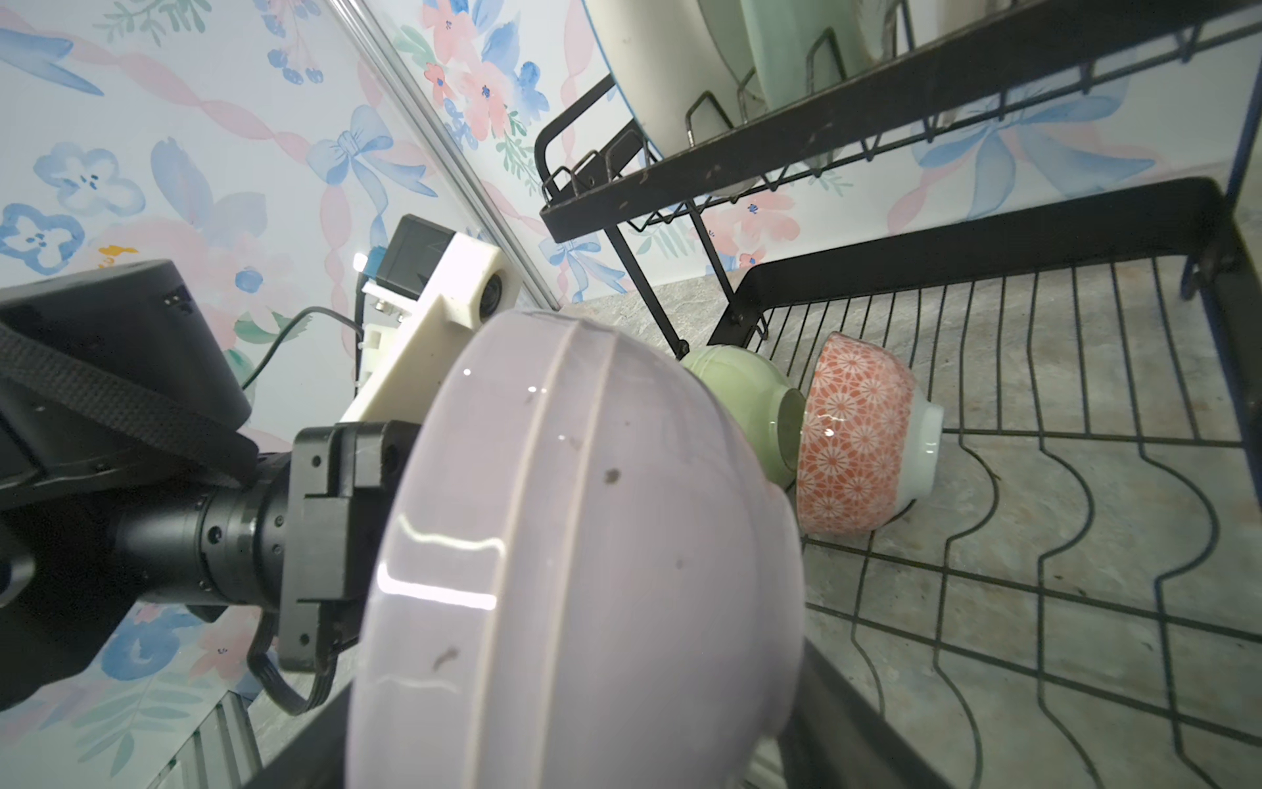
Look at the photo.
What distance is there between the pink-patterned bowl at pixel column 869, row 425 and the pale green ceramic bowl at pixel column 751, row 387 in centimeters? 7.1
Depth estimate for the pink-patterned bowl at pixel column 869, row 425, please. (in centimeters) 21.6
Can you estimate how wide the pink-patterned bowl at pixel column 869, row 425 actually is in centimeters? 6.7
